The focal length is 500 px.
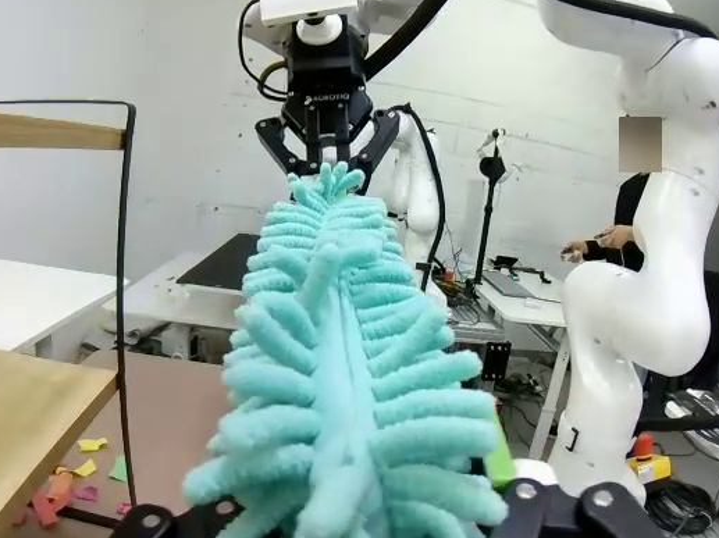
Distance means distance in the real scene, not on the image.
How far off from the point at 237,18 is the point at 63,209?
1.578 metres

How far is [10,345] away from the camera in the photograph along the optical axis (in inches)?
26.75

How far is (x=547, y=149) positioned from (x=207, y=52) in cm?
227.5

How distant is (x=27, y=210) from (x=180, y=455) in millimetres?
1903

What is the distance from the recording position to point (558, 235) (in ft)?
10.725

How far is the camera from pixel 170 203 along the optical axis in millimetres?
3031

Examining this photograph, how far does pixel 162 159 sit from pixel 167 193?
0.741 feet

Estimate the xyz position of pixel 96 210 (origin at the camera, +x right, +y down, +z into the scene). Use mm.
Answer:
(-1479, -338, 2567)

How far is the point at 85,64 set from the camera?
211.2 centimetres

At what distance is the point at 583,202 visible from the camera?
3241mm

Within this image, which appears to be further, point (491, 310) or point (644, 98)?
point (491, 310)

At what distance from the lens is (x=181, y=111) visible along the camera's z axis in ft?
9.553

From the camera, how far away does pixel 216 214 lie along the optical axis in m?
3.083

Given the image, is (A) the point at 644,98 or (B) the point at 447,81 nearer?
(A) the point at 644,98

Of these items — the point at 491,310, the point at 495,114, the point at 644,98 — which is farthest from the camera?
the point at 495,114

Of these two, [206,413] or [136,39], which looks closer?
[206,413]

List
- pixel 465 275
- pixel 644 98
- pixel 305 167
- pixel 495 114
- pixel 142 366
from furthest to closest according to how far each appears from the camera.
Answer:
pixel 495 114, pixel 465 275, pixel 142 366, pixel 644 98, pixel 305 167

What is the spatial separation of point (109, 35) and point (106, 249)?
1246 mm

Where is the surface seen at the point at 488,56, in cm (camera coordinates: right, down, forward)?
(84.0, -137.1, 298.6)

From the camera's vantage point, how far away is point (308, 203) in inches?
9.43

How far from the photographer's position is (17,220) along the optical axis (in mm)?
1794

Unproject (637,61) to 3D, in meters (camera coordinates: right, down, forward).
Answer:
(0.355, -0.264, 0.537)

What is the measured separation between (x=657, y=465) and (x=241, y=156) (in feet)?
9.217
